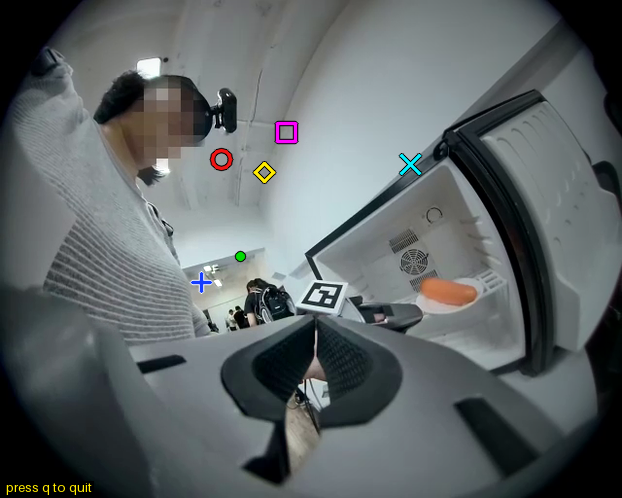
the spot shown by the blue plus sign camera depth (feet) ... 12.4
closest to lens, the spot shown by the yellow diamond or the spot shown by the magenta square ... spot shown by the magenta square
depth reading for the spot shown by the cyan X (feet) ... 2.3
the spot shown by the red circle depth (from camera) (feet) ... 6.0
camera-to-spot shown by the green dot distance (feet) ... 8.0
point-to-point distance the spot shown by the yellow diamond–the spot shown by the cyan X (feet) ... 7.1
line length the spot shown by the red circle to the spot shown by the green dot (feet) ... 5.3
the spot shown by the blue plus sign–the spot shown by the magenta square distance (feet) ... 15.0
